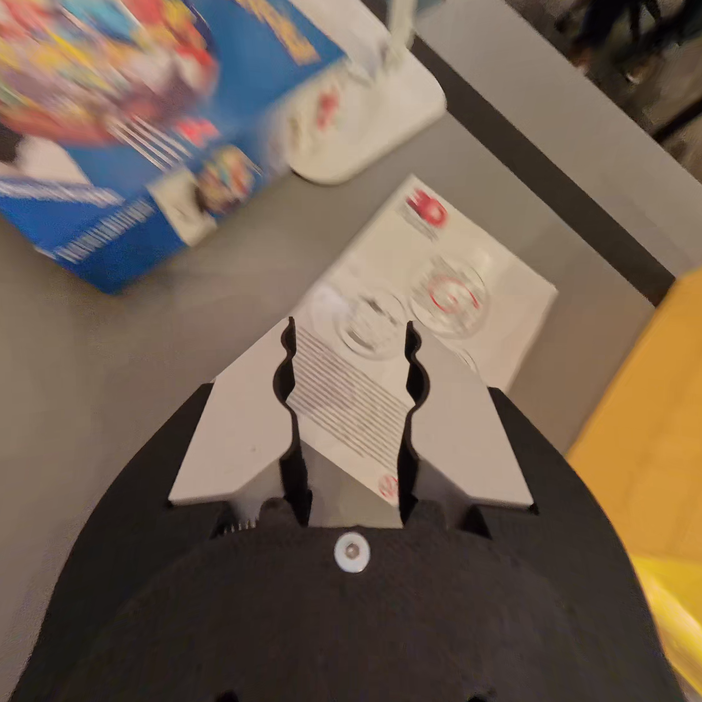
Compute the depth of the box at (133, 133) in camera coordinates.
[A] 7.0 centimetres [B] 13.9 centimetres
[B] 13.9 centimetres
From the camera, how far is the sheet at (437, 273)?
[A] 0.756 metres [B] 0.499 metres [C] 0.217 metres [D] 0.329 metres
[C] 0.217 metres
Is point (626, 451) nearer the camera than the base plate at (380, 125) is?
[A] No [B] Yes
[B] Yes
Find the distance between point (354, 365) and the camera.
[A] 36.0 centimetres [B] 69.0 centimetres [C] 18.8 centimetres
[C] 18.8 centimetres
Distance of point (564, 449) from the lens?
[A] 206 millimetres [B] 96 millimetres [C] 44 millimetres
[A] 206 millimetres
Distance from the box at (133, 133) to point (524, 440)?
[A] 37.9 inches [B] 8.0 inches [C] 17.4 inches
[B] 8.0 inches
